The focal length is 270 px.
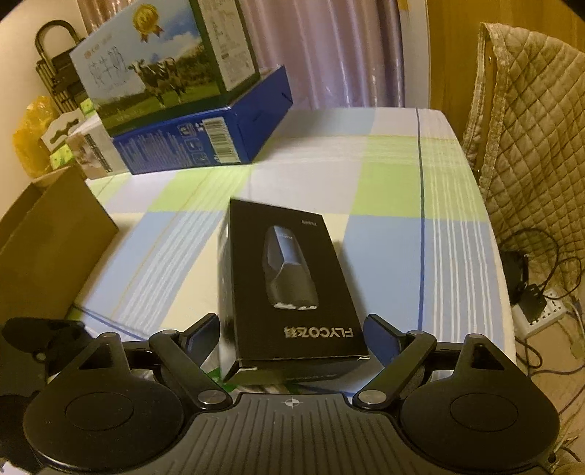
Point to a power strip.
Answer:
(541, 318)

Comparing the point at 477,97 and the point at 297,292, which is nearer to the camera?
the point at 297,292

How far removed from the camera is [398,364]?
0.071 meters

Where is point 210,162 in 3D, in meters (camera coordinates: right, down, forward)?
(-0.124, -0.139, 0.389)

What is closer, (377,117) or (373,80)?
(377,117)

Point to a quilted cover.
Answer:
[530,139]

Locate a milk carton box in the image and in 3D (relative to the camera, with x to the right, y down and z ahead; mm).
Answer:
(154, 69), at (-187, -249, 275)

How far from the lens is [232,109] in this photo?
312mm

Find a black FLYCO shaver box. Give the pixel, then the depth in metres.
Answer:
(289, 285), 0.148 metres

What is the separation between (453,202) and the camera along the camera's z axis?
0.252 meters

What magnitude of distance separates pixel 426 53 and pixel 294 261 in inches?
18.69

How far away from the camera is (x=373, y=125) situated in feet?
1.262

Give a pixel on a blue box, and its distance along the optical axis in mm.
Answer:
(205, 135), 349 mm

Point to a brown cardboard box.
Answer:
(51,238)

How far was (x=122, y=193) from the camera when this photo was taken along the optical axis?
0.425 meters

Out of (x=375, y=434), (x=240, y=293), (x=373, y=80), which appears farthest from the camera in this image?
(x=373, y=80)

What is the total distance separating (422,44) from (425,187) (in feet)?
1.187

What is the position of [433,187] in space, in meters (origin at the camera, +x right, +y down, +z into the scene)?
(0.159, -0.073, 0.271)

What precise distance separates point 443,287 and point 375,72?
1.162 metres

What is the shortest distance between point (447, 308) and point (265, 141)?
352 millimetres

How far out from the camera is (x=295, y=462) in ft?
0.127

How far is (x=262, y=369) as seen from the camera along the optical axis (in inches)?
4.70

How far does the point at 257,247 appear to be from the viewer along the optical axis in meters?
0.161
